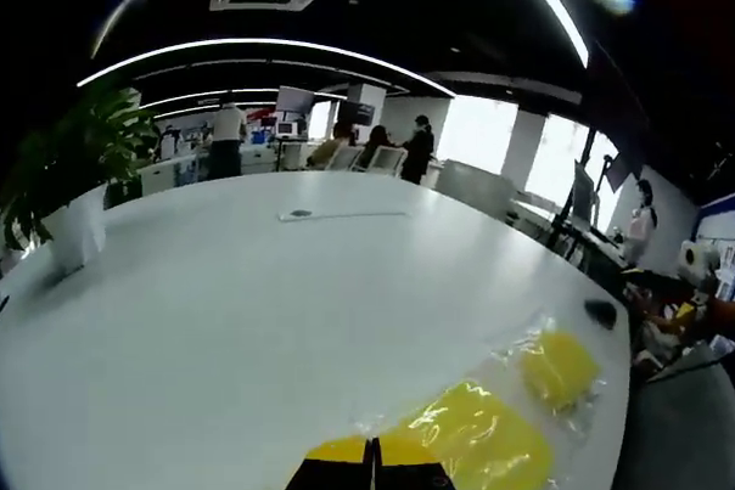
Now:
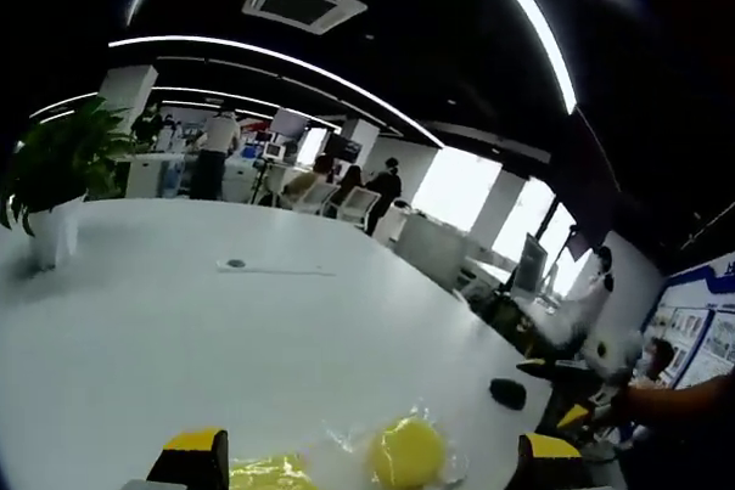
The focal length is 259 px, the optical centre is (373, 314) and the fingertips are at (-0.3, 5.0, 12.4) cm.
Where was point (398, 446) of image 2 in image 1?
[560, 354]
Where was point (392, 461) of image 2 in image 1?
[558, 372]
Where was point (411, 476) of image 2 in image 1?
[578, 385]
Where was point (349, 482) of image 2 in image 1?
[525, 401]
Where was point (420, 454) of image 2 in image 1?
[579, 360]
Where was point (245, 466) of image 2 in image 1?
[420, 414]
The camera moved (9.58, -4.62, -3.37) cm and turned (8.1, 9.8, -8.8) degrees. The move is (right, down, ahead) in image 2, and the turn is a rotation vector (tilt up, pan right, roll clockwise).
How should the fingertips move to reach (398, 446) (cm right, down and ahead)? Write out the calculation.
Match in image 1: (560, 354)
Lens distortion: too large to triangulate
Depth: about 23.2 cm
Right of the camera: about 2.5 cm
Down from the camera: about 13.1 cm
From the fingertips = (right, down, depth) - fingertips = (2.5, 13.1, 23.2) - (-0.3, 5.0, 12.4) = (2.8, 8.1, 10.8) cm
Would closing now pinch that exact spot? no
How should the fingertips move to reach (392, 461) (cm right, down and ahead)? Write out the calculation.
Match in image 1: (558, 372)
Lens distortion: too large to triangulate
Depth: about 21.8 cm
Right of the camera: about 1.8 cm
Down from the camera: about 14.0 cm
From the fingertips = (right, down, depth) - fingertips = (1.8, 14.0, 21.8) - (-0.3, 5.0, 12.4) = (2.1, 9.0, 9.4) cm
Would closing now pinch that exact spot? no
